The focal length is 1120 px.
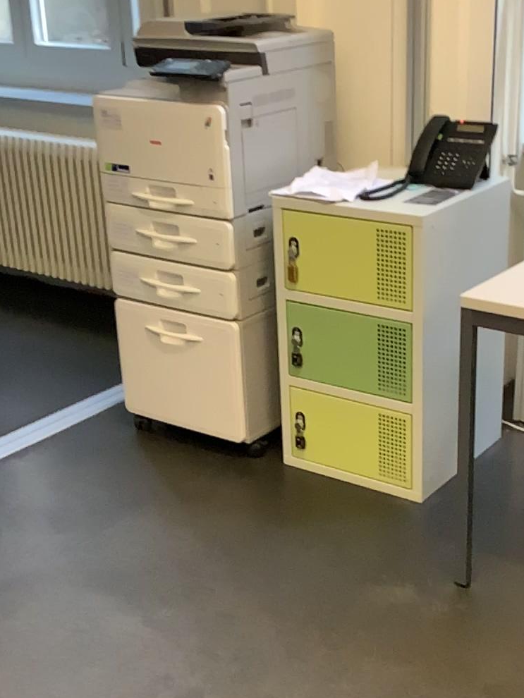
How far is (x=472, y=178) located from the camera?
9.98 feet

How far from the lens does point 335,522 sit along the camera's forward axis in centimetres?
298

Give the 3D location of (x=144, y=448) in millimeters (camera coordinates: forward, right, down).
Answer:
(3475, -360, 307)

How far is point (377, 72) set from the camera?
11.0ft

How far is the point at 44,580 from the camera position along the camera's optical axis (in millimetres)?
2785

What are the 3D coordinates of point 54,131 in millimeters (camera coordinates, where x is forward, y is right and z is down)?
(4704, -855, -902)

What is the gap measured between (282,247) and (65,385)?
1.17 metres

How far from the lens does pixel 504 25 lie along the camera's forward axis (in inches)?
125

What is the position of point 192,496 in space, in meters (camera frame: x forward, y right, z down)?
(3.17, -0.20, 0.41)

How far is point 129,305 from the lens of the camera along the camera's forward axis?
11.2 ft

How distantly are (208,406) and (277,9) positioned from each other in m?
1.28

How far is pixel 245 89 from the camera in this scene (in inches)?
121

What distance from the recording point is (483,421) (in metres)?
3.24

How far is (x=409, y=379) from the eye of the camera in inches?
115
